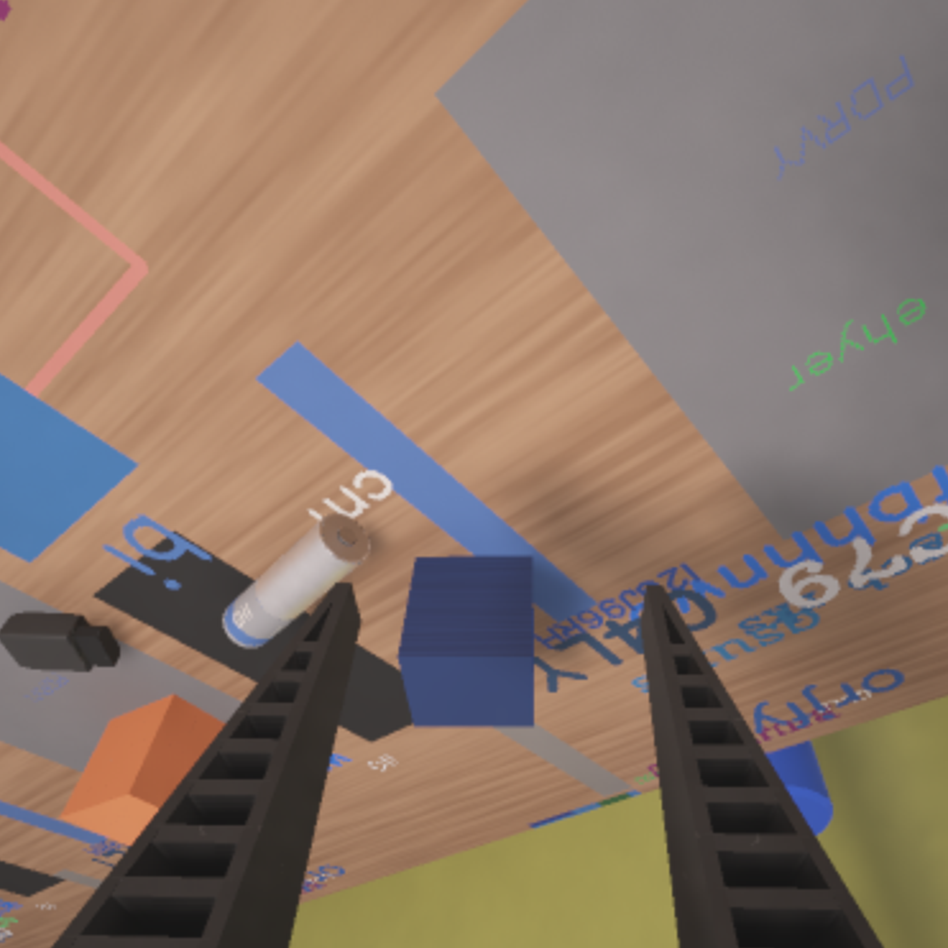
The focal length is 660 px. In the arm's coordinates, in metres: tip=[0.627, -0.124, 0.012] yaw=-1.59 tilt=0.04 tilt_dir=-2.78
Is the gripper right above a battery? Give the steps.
Battery: pixel (297, 581)
Where the gripper would land: (508, 395)
Gap right in the picture ≈ -0.076 m
Gap up in the picture ≈ -0.064 m
Picture right, in the arm's axes = (cos(yaw), sin(yaw)) = (cos(-1.59), sin(-1.59)) = (-0.019, -1.000)
Picture up, in the arm's axes = (-sin(yaw), cos(yaw)) = (1.000, -0.019)
Move = gap right × picture right + gap up × picture up = -0.076 × (-0.019, -1.000) + (-0.064) × (1.000, -0.019) = (-0.063, 0.077) m
New position = tip + move = (0.627, -0.124) + (-0.063, 0.077) = (0.564, -0.047) m
Length of the move = √((-0.063)² + 0.077²) = 0.099 m
Lined up (within 0.02 m)? 0.099 ≥ 0.02, so no
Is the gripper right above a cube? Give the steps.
Cube: pixel (468, 642)
Where the gripper would land: (508, 395)
Gap right in the picture ≈ -0.015 m
Gap up in the picture ≈ -0.073 m
Picture right, in the arm's axes = (cos(yaw), sin(yaw)) = (cos(-1.59), sin(-1.59)) = (-0.019, -1.000)
Picture up, in the arm's axes = (-sin(yaw), cos(yaw)) = (1.000, -0.019)
Move = gap right × picture right + gap up × picture up = -0.015 × (-0.019, -1.000) + (-0.073) × (1.000, -0.019) = (-0.073, 0.016) m
New position = tip + move = (0.627, -0.124) + (-0.073, 0.016) = (0.554, -0.108) m
Length of the move = √((-0.073)² + 0.016²) = 0.075 m
Lined up (within 0.02 m)? 0.075 ≥ 0.02, so no
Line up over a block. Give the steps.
Block: pixel (139, 767)
Where the gripper would land: (508, 395)
Gap right in the picture ≈ -0.168 m
Gap up in the picture ≈ -0.171 m
Picture right, in the arm's axes = (cos(yaw), sin(yaw)) = (cos(-1.59), sin(-1.59)) = (-0.019, -1.000)
Picture up, in the arm's axes = (-sin(yaw), cos(yaw)) = (1.000, -0.019)
Move = gap right × picture right + gap up × picture up = -0.168 × (-0.019, -1.000) + (-0.171) × (1.000, -0.019) = (-0.168, 0.171) m
New position = tip + move = (0.627, -0.124) + (-0.168, 0.171) = (0.459, 0.047) m
Length of the move = √((-0.168)² + 0.171²) = 0.240 m
Already lined up (within 0.02 m)? 0.240 ≥ 0.02, so no
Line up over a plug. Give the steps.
Plug: pixel (57, 642)
Where the gripper would land: (508, 395)
Gap right in the picture ≈ -0.189 m
Gap up in the picture ≈ -0.111 m
Picture right, in the arm's axes = (cos(yaw), sin(yaw)) = (cos(-1.59), sin(-1.59)) = (-0.019, -1.000)
Picture up, in the arm's axes = (-sin(yaw), cos(yaw)) = (1.000, -0.019)
Move = gap right × picture right + gap up × picture up = -0.189 × (-0.019, -1.000) + (-0.111) × (1.000, -0.019) = (-0.107, 0.191) m
New position = tip + move = (0.627, -0.124) + (-0.107, 0.191) = (0.520, 0.067) m
Length of the move = √((-0.107)² + 0.191²) = 0.219 m
Already lined up (within 0.02 m)? 0.219 ≥ 0.02, so no
